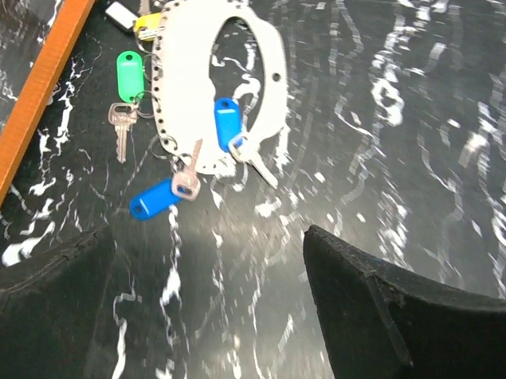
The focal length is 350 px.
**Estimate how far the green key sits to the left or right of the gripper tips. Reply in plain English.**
2.9 inches to the left, roughly.

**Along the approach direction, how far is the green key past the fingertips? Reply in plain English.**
Looks like 7.9 inches.

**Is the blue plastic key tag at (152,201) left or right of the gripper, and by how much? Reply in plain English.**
Should be 1.8 inches to the left.

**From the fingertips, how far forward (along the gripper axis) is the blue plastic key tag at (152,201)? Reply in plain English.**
Around 3.6 inches to go.

